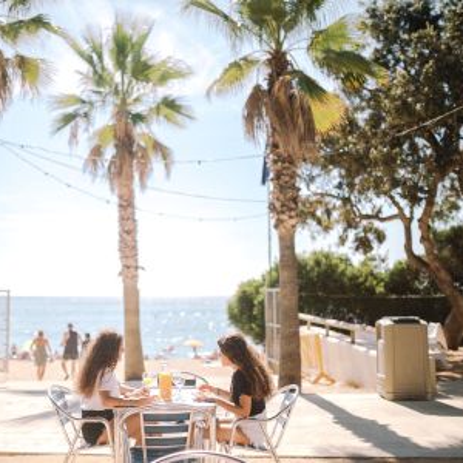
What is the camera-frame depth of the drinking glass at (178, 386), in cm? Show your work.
Edge pixels: (179, 372), (179, 400)
Physical size parallel to the image plane ≈ 25.6 cm
Size in the image = 400 − 372 = 28 px
Focal length ≈ 710 px
Depth = focal length × physical size / size in the image = 710 × 25.6 / 28 = 649.1 cm
